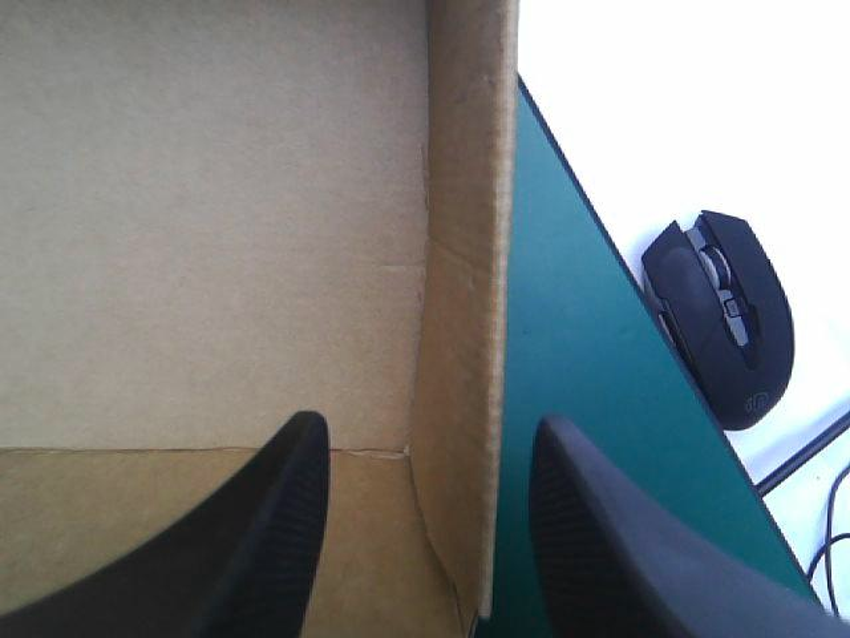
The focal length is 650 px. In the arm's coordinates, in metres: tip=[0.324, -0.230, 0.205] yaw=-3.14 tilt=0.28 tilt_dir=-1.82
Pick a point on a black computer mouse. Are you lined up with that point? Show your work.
Black computer mouse: at (724, 320)
Going straight down, the gripper lands at: (398, 323)
Error right in the picture ≈ 0.141 m
Error up in the picture ≈ 0.006 m
Picture right, in the arm's axes = (cos(yaw), sin(yaw)) = (cos(-3.14), sin(-3.14)) = (-1.000, -0.002)
Picture up, in the arm's axes = (-sin(yaw), cos(yaw)) = (0.002, -1.000)
Move = error right * picture right + error up * picture up = 0.141 * (-1.000, -0.002) + 0.006 * (0.002, -1.000) = (-0.141, -0.006) m
Target = tip + move = (0.324, -0.230) + (-0.141, -0.006) = (0.183, -0.236) m
Distance to move = sqrt((-0.141)^2 + (-0.006)^2) = 0.141 m
Lined up (within 0.02 m)? 0.141 >= 0.02, so no
